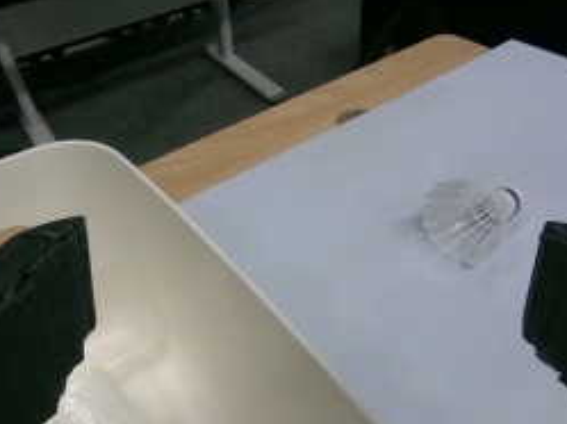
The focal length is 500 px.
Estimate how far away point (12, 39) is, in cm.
154.1
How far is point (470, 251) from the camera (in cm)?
37.3
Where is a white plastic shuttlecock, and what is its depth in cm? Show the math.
Location: (470, 210)
Edge pixels: (428, 193), (502, 235)
Size in the image = sqrt((502 - 428)**2 + (235 - 193)**2) = 85 px
Actual size ~ 6.4 cm
Distance from the camera = focal length * actual size / size in the image = 500 * 6.4 / 85 = 37.6 cm
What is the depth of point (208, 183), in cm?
48.1
